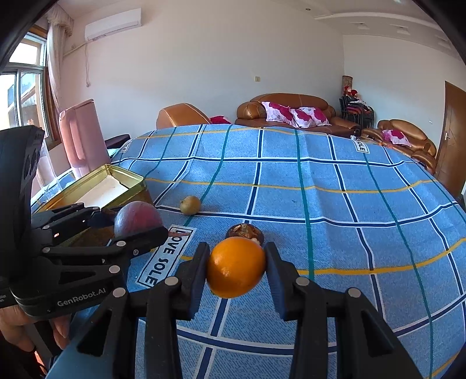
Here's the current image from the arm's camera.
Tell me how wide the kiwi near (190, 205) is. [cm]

2.6 cm.

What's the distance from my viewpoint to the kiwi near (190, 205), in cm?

23.3 cm.

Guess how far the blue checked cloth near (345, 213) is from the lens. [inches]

8.7 in.

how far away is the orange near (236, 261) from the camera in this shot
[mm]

94 mm.

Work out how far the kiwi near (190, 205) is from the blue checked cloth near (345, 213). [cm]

22.0 cm.

